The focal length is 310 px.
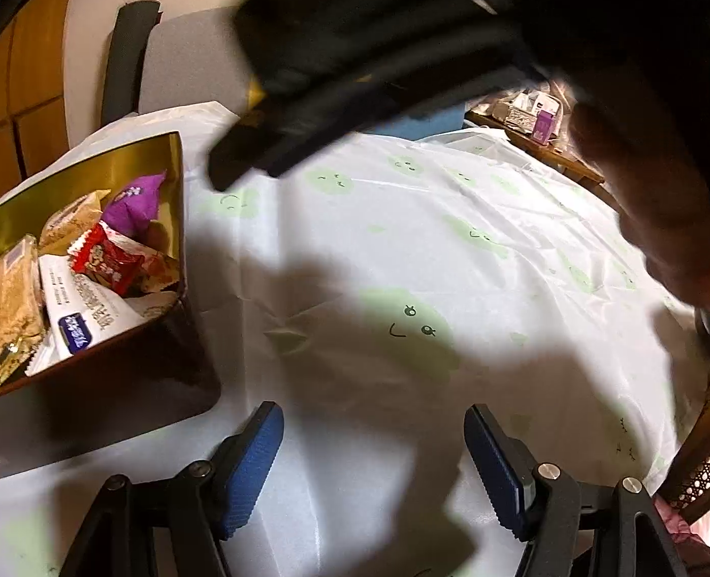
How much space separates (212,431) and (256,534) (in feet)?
0.14

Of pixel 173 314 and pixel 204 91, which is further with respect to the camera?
pixel 204 91

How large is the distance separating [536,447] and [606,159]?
0.426ft

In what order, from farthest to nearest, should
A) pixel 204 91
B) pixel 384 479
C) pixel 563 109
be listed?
pixel 563 109 → pixel 204 91 → pixel 384 479

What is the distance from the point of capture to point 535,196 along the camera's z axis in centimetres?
43.7

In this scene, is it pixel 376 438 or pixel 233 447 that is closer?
pixel 233 447

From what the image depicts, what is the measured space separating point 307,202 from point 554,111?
1468mm

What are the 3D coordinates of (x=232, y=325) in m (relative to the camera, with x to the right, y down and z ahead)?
(-0.060, 0.017, 0.143)

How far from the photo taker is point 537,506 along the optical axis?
55mm

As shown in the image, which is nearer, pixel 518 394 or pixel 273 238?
pixel 518 394

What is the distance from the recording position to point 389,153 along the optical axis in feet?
1.32

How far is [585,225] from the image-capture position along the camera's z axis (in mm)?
410

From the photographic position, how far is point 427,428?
11.9 centimetres

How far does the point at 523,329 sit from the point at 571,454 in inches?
3.36

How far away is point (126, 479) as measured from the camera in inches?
2.39

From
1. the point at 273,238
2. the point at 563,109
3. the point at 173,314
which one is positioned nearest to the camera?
the point at 173,314

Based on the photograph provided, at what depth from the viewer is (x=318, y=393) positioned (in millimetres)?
125

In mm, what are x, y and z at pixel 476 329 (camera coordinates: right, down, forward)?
(70, 23, 169)

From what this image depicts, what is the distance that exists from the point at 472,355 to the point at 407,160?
1.049 ft

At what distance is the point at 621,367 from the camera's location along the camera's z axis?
168mm

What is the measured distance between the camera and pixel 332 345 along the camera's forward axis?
14.5 cm

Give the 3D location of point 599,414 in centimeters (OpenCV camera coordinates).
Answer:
(14.8, 7.2, 13.4)

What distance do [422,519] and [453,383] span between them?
0.07 m
